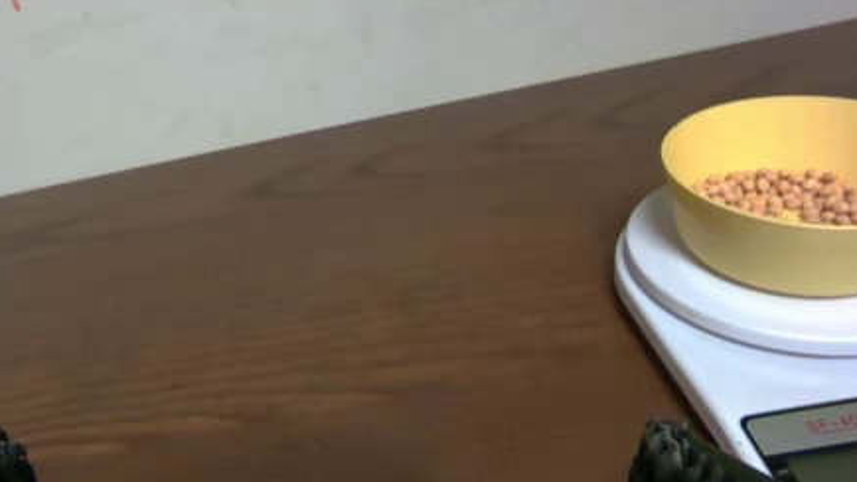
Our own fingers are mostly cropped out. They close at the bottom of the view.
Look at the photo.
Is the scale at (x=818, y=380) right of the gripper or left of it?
right
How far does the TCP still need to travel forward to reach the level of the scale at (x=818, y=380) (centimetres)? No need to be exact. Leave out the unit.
14
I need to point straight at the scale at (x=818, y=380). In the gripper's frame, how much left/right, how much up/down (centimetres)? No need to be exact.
right 20, down 9
